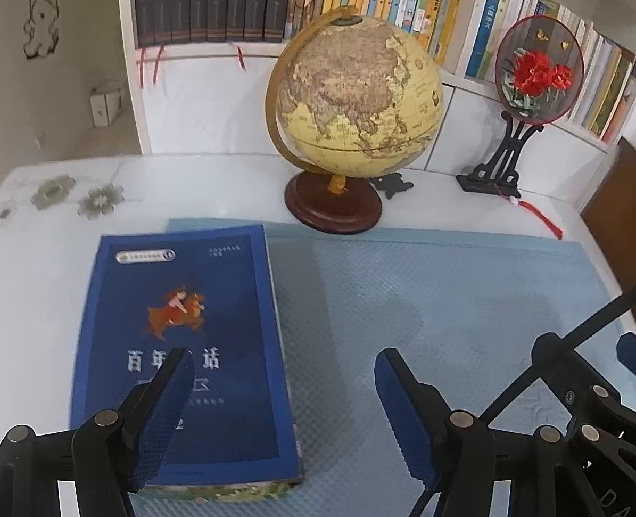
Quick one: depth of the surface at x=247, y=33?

Estimated at 37.0cm.

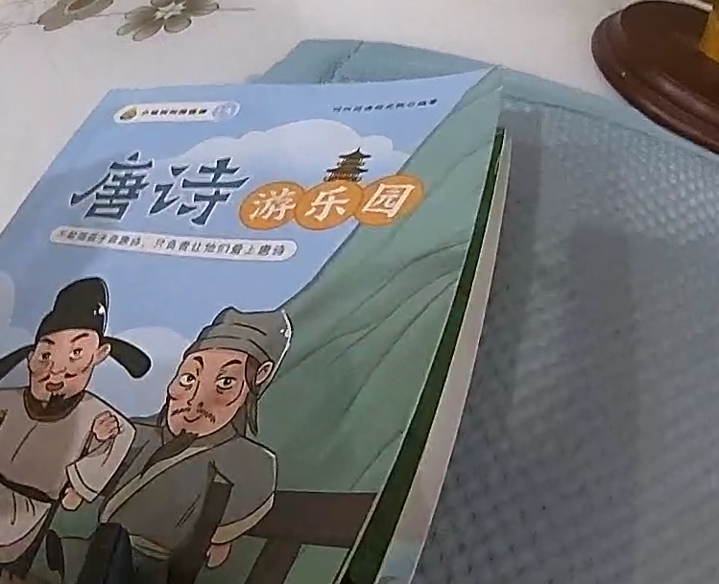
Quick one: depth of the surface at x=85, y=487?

Estimated at 12.2cm.

